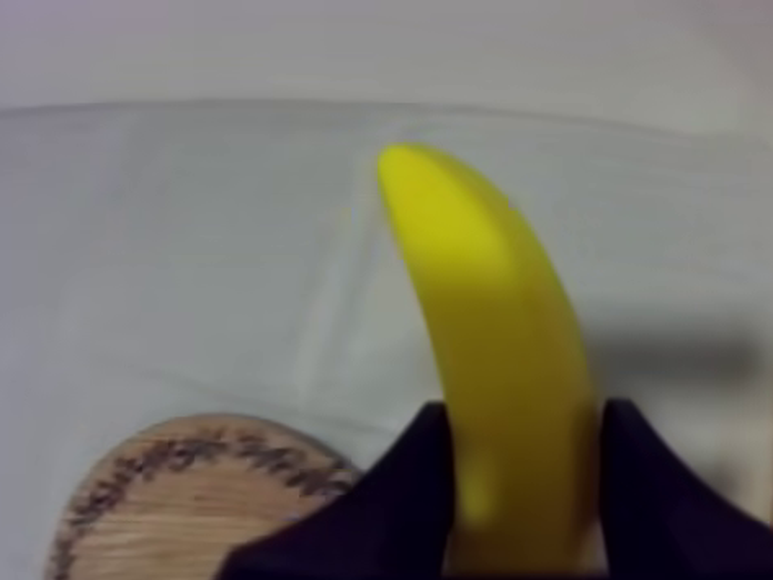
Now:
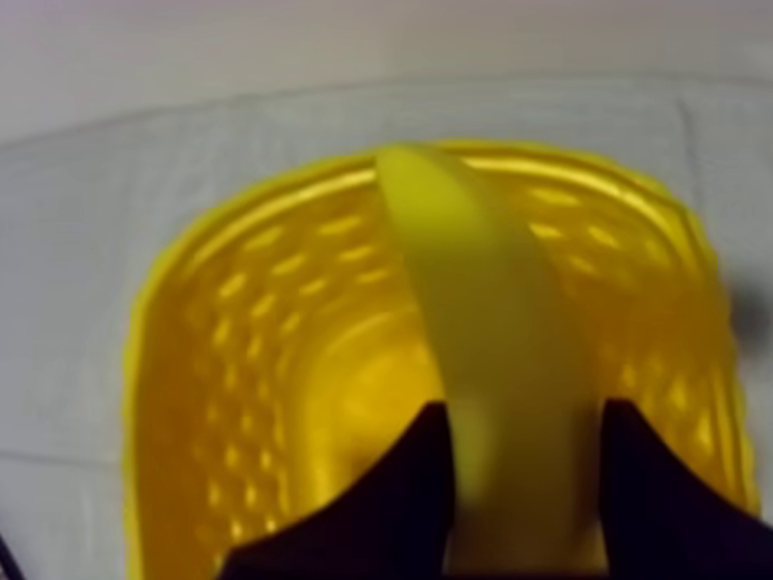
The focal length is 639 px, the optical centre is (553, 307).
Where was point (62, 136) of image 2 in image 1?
[529, 124]
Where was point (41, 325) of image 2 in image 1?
hidden
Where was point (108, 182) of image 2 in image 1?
[603, 188]
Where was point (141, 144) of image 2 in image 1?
[640, 161]
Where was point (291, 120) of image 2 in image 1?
out of view
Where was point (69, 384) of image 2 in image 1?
hidden
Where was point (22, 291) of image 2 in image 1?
hidden
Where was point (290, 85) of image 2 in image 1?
out of view
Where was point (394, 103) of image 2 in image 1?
out of view
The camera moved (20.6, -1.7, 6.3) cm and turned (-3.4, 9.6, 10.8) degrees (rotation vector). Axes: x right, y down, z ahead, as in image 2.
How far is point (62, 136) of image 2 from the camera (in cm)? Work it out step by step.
Same point in image 1: (529, 124)
Lens distortion: too large to triangulate
Depth ≈ 30.0 cm
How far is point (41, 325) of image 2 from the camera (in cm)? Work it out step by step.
Same point in image 1: hidden, so can't triangulate
Depth ≈ 26.9 cm
